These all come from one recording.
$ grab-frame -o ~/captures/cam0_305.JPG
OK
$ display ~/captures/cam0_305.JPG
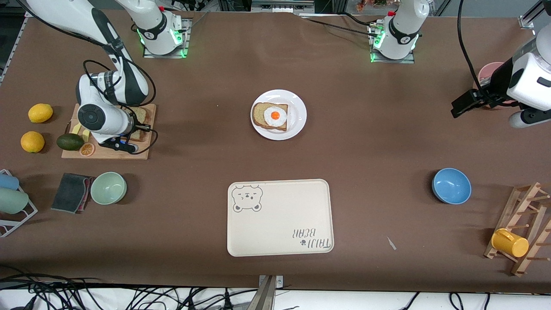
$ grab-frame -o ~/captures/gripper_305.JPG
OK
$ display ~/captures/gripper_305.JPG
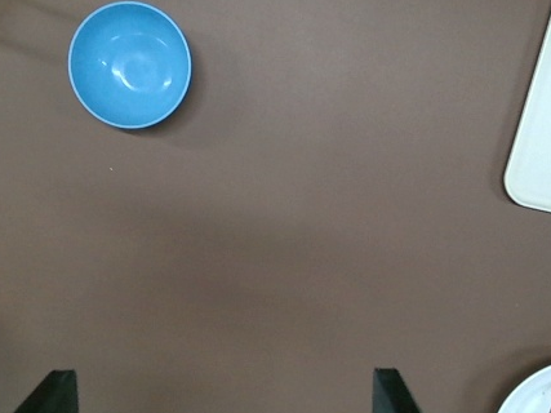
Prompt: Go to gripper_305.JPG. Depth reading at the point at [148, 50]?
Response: Around 55.7 centimetres.

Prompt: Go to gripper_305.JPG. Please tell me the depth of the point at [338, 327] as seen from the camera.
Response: Around 63.1 centimetres.

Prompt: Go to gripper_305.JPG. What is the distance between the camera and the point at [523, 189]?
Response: Around 59.9 centimetres.

